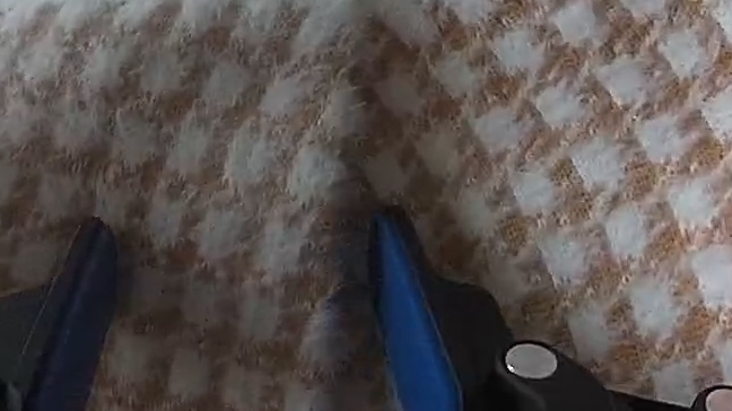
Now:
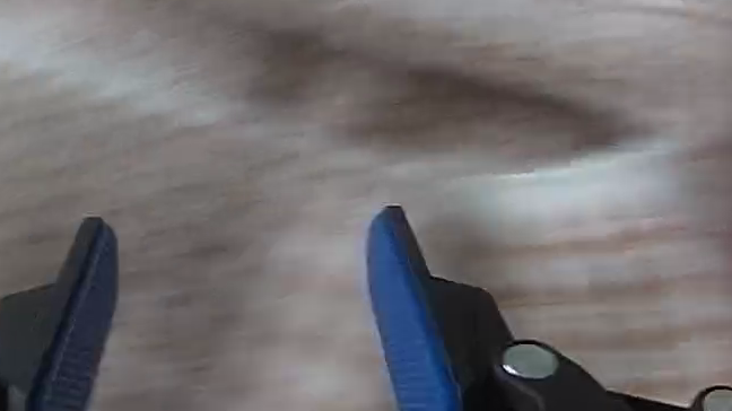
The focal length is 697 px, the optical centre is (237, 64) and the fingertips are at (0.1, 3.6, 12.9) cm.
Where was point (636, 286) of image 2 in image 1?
[657, 14]
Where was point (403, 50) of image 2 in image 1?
out of view
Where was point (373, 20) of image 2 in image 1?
out of view
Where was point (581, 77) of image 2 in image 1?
out of view
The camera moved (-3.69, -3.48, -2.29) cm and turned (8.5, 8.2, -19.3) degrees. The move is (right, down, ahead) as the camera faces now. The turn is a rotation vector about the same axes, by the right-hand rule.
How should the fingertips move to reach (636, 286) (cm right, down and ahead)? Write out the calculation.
In image 1: (657, 14)
Lens distortion: too large to triangulate
Estimated depth ≈ 14.3 cm
Right of the camera ≈ 9.7 cm
Down from the camera ≈ 5.4 cm
From the fingertips = (right, down, depth) - fingertips = (9.7, 5.4, 14.3) - (0.1, 3.6, 12.9) = (9.6, 1.8, 1.4) cm
Would the fingertips close on that exact spot? no
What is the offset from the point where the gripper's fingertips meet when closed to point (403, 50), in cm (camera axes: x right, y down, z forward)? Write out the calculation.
In image 1: out of view, so can't triangulate
Estimated depth ≈ 19.2 cm
Right of the camera = (x - centre x) * depth / focal length = (403 - 237) * 19.2 / 697 = 4.6 cm
Down from the camera = (y - centre y) * depth / focal length = (50 - 64) * 19.2 / 697 = -0.4 cm
From the fingertips = (right, down, depth) - fingertips = (4.6, -0.4, 19.2) - (0.1, 3.6, 12.9) = (4.5, -4.0, 6.3) cm
Would the fingertips close on that exact spot? no
